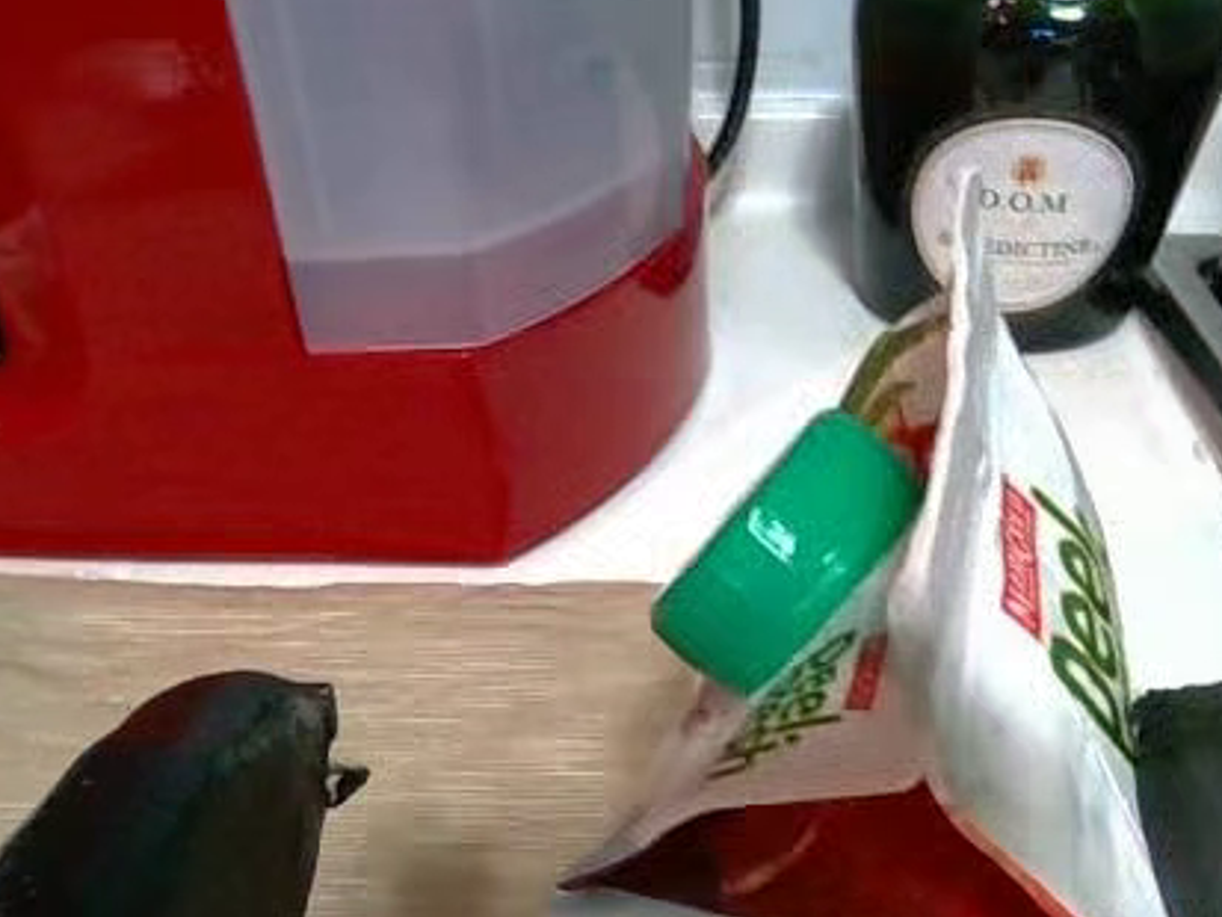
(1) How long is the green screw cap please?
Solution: 29 mm.
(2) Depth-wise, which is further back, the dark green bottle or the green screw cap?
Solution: The dark green bottle.
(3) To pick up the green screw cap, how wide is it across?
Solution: 13 mm.
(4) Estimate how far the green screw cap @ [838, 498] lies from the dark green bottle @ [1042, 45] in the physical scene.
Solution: 226 mm.
